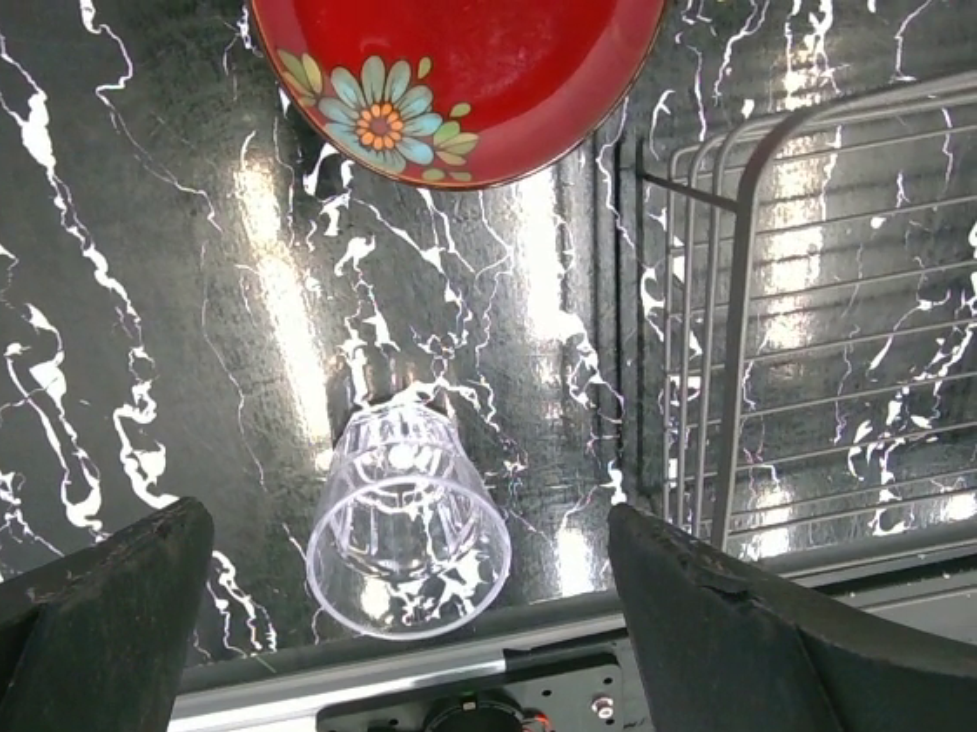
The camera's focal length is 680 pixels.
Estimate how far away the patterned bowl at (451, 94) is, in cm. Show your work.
Actual span: about 13.0 cm
Edges: (288, 94), (622, 94)
Span in the image = 622 - 288 = 334 px
Depth = focal length * actual span / span in the image = 680 * 13.0 / 334 = 26.5 cm
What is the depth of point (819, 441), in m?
0.376
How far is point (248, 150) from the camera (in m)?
0.283
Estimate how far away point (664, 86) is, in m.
0.286
